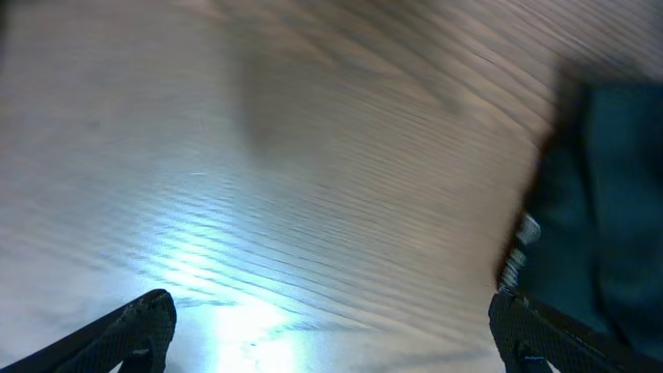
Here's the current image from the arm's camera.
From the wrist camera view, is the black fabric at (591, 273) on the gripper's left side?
nope
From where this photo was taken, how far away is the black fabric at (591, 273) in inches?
10.7 in
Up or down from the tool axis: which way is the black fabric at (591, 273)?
down
